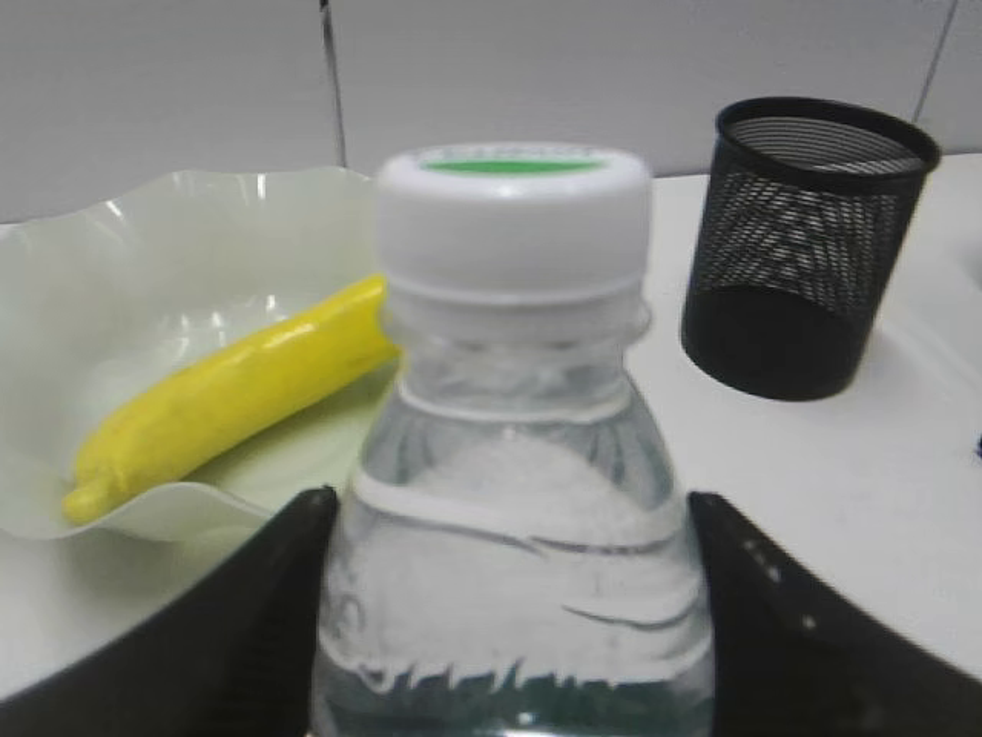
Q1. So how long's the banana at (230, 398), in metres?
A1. It's 0.113 metres long.

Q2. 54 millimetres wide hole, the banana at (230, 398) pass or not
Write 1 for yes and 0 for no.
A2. 1

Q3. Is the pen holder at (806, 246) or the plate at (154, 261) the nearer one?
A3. Pretty sure it's the pen holder.

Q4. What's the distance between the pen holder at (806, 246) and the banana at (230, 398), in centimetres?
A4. Somewhere around 21.7 centimetres.

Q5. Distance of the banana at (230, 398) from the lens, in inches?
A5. Looks like 10.3 inches.

